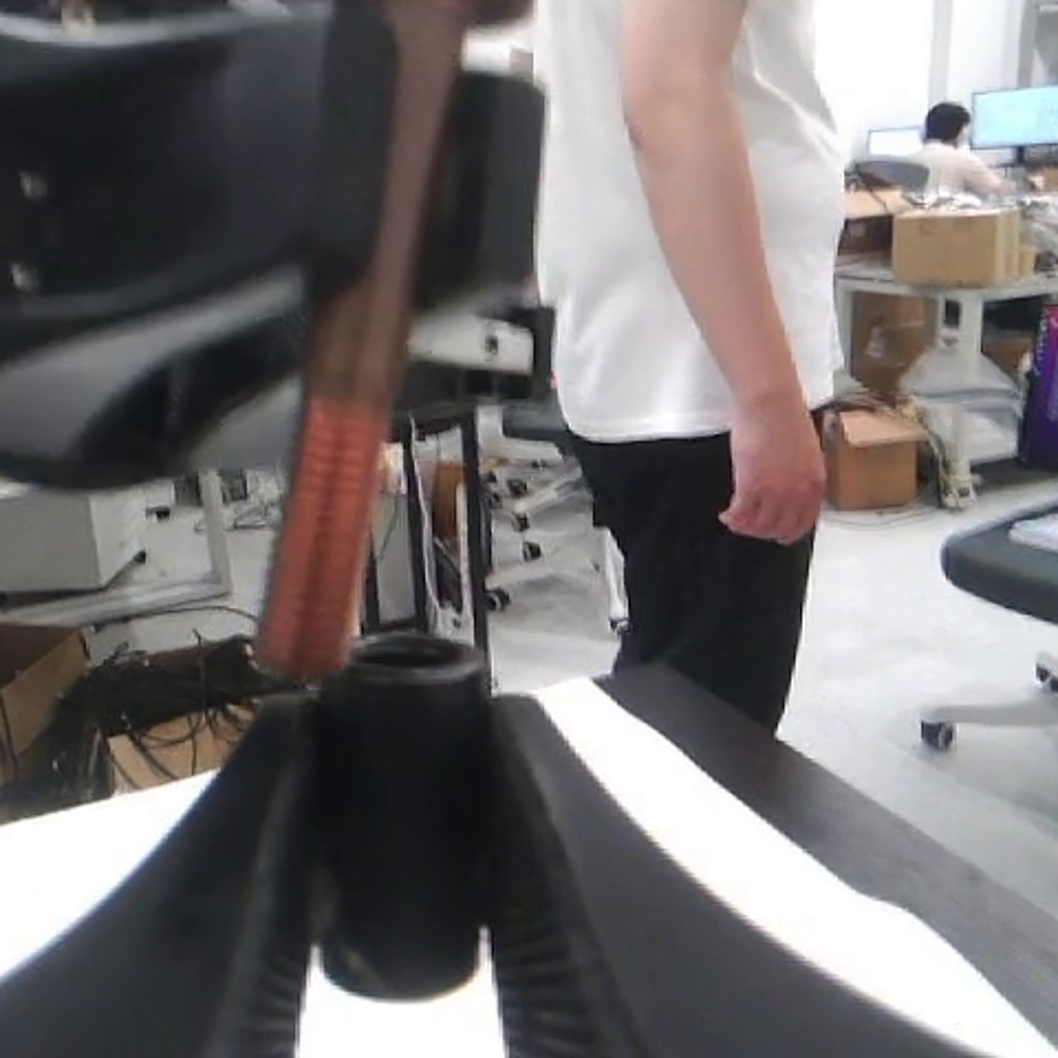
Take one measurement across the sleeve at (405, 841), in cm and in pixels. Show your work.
Physical size ≈ 3.5 cm
Edge pixels: (405, 633), (405, 999)
Size in pixels = 999 − 633 = 366 px
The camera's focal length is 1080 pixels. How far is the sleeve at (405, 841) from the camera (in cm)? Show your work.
Depth = focal length × physical size / size in pixels = 1080 × 3.5 / 366 = 10.3 cm
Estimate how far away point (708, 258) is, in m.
0.87
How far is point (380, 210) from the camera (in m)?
0.09
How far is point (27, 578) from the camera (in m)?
2.92
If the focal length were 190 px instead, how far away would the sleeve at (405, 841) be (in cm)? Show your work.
Depth = focal length × physical size / size in pixels = 190 × 3.5 / 366 = 1.8 cm
